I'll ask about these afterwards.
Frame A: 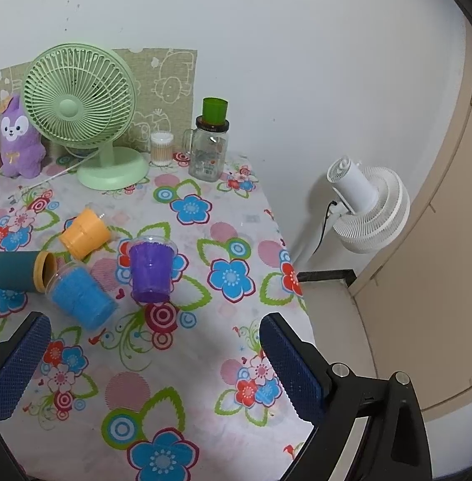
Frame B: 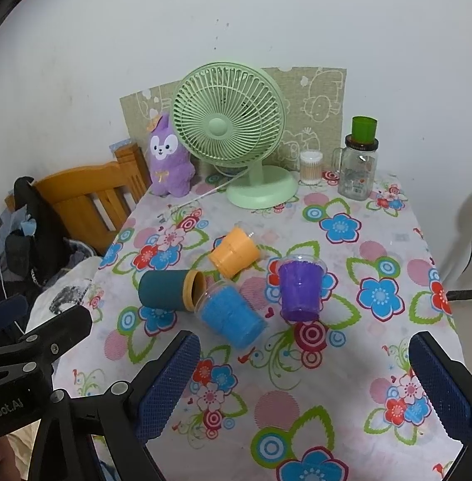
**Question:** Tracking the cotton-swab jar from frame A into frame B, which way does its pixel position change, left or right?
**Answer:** right

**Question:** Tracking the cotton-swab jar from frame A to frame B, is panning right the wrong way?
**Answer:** no

